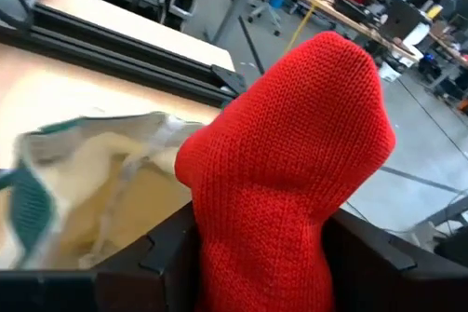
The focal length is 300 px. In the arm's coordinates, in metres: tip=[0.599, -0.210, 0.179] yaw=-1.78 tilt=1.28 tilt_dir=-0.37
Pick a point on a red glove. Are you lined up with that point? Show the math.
Red glove: pixel (276, 163)
Where the gripper would land if it went straight down: (254, 208)
Offset right in the picture ~ -0.015 m, ignoring height (the point only appears right of the landing spot because of the viewpoint)
Offset up in the picture ~ -0.015 m, ignoring height (the point only appears above the landing spot because of the viewpoint)
Picture right, in the arm's axes = (cos(yaw), sin(yaw)) = (cos(-1.78), sin(-1.78)) = (-0.208, -0.978)
Picture up, in the arm's axes = (-sin(yaw), cos(yaw)) = (0.978, -0.208)
Move = offset right * picture right + offset up * picture up = -0.015 * (-0.208, -0.978) + (-0.015) * (0.978, -0.208) = (-0.012, 0.018) m
Target = tip + move = (0.599, -0.210) + (-0.012, 0.018) = (0.587, -0.192) m
Distance to move = sqrt((-0.012)**2 + 0.018**2) = 0.022 m
Lined up (within 0.02 m)? 0.022 >= 0.02, so no
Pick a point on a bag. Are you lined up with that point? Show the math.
Bag: pixel (82, 158)
Where the gripper would land if it went straight down: (254, 208)
Offset right in the picture ~ -0.064 m
Offset up in the picture ~ 0.024 m
Picture right, in the arm's axes = (cos(yaw), sin(yaw)) = (cos(-1.78), sin(-1.78)) = (-0.208, -0.978)
Picture up, in the arm's axes = (-sin(yaw), cos(yaw)) = (0.978, -0.208)
Move = offset right * picture right + offset up * picture up = -0.064 * (-0.208, -0.978) + 0.024 * (0.978, -0.208) = (0.037, 0.058) m
Target = tip + move = (0.599, -0.210) + (0.037, 0.058) = (0.636, -0.152) m
Distance to move = sqrt(0.037**2 + 0.058**2) = 0.069 m
Lined up (within 0.02 m)? 0.069 >= 0.02, so no
